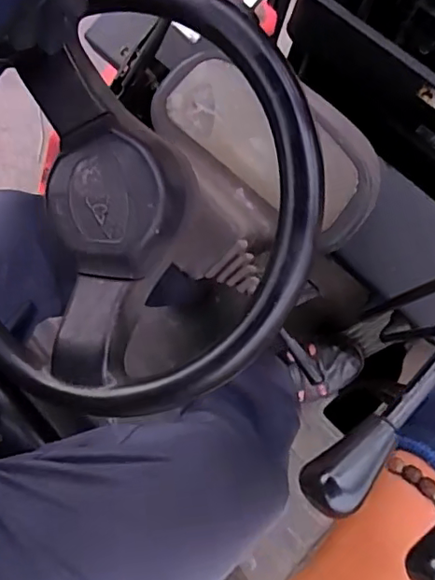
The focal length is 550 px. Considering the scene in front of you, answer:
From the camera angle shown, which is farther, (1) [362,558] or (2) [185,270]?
(2) [185,270]

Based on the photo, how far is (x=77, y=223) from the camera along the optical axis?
37.4 cm

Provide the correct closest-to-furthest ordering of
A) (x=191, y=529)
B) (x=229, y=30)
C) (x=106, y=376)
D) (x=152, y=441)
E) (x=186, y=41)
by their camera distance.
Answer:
(x=229, y=30), (x=106, y=376), (x=191, y=529), (x=152, y=441), (x=186, y=41)

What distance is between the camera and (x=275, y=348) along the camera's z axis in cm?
92.9

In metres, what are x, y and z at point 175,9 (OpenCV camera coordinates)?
(-0.026, -0.174, 0.330)

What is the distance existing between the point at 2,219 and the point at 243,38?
362mm

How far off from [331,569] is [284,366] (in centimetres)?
55.3

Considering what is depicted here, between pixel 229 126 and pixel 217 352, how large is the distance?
0.320 m

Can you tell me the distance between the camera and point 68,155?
14.68 inches

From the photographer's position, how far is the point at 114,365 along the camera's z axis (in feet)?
1.231

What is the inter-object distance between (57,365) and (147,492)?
0.181 meters

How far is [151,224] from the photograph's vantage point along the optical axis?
0.363 metres

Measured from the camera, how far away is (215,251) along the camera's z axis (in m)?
0.498

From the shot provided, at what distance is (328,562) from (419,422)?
0.137 meters

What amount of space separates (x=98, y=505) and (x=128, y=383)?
18.9cm

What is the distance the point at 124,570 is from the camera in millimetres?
466

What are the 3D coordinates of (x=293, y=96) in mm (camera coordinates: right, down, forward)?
(42, -111, 316)

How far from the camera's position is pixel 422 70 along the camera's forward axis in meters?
0.924

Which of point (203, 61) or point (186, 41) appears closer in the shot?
point (203, 61)

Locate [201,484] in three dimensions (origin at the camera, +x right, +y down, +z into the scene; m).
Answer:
(-0.017, 0.167, 0.497)

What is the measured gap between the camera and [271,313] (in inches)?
13.15

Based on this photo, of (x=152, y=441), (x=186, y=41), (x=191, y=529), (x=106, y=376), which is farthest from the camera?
(x=186, y=41)

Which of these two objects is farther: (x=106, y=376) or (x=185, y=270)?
(x=185, y=270)
